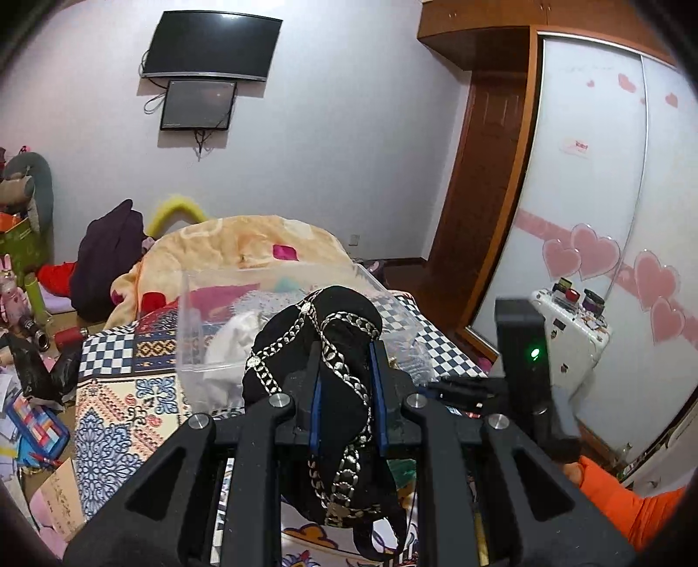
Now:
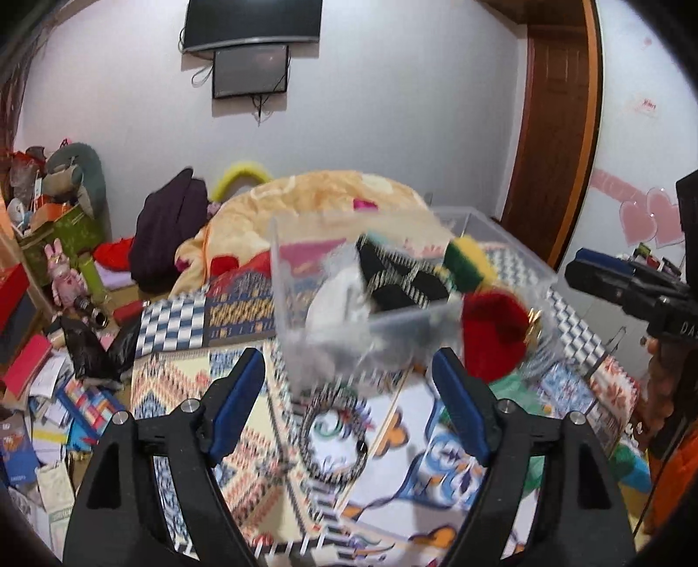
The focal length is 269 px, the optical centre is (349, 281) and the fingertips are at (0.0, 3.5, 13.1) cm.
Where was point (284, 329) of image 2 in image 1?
[181, 366]
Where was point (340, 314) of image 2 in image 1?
[226, 354]
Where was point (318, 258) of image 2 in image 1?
[231, 302]
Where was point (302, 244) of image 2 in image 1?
[220, 288]
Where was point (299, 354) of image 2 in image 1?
[198, 384]
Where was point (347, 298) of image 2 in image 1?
[232, 341]
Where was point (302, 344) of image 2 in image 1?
[200, 376]
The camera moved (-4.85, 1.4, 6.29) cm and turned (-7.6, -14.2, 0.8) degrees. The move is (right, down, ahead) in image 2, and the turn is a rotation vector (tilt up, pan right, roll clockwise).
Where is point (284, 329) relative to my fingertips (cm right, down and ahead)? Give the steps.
Same point in image 1: (181, 366)
Lens distortion: too large to triangulate
Estimated depth ~ 14.8 cm
Right of the camera = (x - centre x) * depth / focal length = (284 - 349) * 14.8 / 269 = -3.6 cm
Down from the camera = (y - centre y) * depth / focal length = (329 - 281) * 14.8 / 269 = 2.6 cm
Offset = (right, down, depth) - fingertips = (-3.6, 2.6, 14.8) - (0.0, 3.5, 13.1) = (-3.6, -0.9, 1.7) cm
Between the fingers? no
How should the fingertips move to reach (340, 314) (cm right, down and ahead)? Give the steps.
Same point in image 1: (226, 354)
Lens distortion: too large to triangulate
Estimated depth ~ 20.2 cm
Right of the camera = (x - centre x) * depth / focal length = (340 - 349) * 20.2 / 269 = -0.7 cm
Down from the camera = (y - centre y) * depth / focal length = (314 - 281) * 20.2 / 269 = 2.5 cm
Offset = (right, down, depth) - fingertips = (-0.7, 2.5, 20.2) - (0.0, 3.5, 13.1) = (-0.7, -1.0, 7.1) cm
Between the fingers? no
